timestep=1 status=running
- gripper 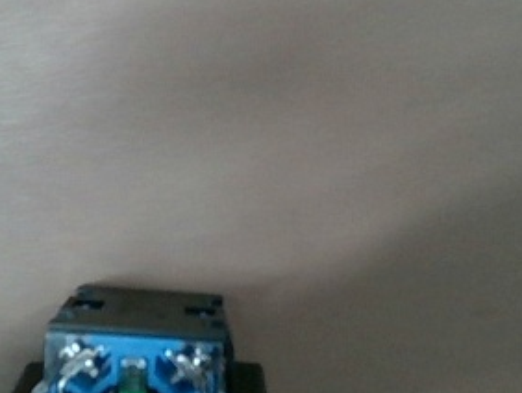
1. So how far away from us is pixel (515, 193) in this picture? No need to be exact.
It's 6 in away.
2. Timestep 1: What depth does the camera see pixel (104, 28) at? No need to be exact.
6 in or so.
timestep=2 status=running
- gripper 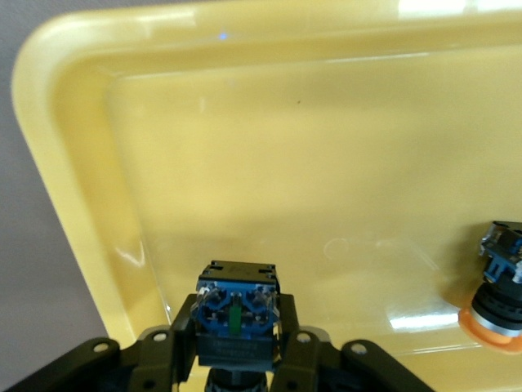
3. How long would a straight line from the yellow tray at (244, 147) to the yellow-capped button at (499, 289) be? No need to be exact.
roughly 7 in
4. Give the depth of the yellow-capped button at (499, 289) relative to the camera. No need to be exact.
I'd estimate 7 in.
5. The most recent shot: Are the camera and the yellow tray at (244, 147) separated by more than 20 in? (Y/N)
N
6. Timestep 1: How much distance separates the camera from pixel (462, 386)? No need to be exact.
Close to 7 in.
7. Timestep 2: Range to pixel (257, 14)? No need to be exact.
I'd estimate 5 in.
